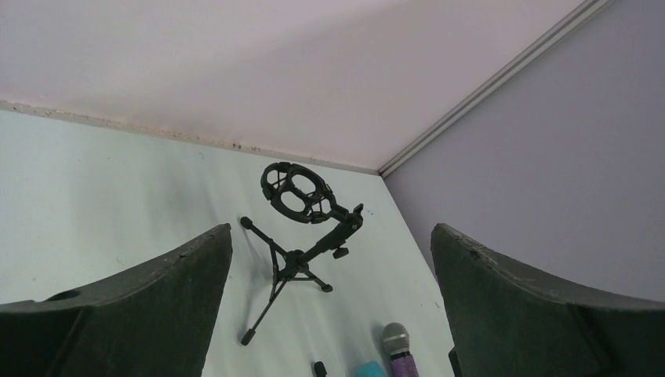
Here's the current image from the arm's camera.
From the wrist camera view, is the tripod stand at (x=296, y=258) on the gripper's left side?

Yes.

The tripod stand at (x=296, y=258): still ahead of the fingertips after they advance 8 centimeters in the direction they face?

Yes.

